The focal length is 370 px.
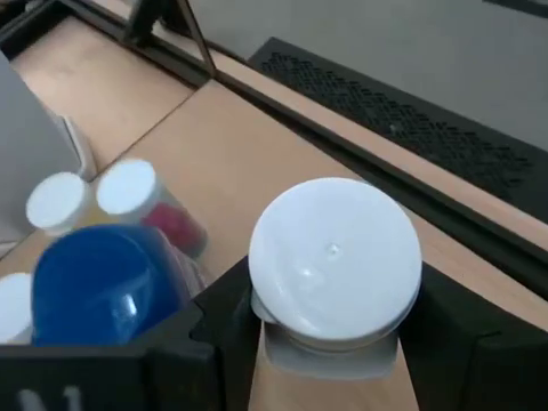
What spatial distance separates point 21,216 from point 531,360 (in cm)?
28.7

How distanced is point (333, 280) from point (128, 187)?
0.10m

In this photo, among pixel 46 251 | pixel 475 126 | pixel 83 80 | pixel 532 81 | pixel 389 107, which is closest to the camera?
pixel 46 251

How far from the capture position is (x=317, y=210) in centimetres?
8.9

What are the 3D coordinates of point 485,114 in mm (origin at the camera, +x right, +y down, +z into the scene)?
(715, -307, 1226)

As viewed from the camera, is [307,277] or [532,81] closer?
[307,277]

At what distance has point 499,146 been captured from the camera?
1.744 ft

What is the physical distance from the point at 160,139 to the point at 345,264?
0.644ft

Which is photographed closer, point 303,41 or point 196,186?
point 196,186

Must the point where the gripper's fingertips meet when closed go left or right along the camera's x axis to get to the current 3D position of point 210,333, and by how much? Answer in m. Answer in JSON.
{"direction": "left", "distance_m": 0.024}

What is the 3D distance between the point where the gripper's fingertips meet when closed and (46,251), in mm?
82

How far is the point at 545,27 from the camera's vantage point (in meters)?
1.34

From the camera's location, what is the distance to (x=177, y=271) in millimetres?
113

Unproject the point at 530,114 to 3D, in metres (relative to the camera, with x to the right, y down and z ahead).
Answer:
(0.845, -0.299, 1.189)

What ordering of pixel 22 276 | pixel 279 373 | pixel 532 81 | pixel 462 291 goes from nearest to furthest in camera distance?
pixel 462 291 → pixel 22 276 → pixel 279 373 → pixel 532 81

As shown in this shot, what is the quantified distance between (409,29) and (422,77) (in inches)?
10.93

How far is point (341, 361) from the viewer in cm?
9.3

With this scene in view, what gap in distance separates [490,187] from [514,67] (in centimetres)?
107.1

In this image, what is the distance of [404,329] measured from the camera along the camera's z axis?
88 mm

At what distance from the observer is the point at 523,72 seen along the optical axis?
4.172ft

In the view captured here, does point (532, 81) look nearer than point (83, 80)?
No

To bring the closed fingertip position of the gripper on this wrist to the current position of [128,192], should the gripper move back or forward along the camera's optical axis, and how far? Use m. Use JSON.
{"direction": "forward", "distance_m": 0.043}

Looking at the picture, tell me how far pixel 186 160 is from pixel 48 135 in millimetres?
101

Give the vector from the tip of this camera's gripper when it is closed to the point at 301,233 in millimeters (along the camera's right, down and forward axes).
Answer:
(-7, -12, -23)

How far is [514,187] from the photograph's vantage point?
497 millimetres

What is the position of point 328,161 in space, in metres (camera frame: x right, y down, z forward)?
(0.031, -0.025, 0.210)

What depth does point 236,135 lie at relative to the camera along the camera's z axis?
234mm
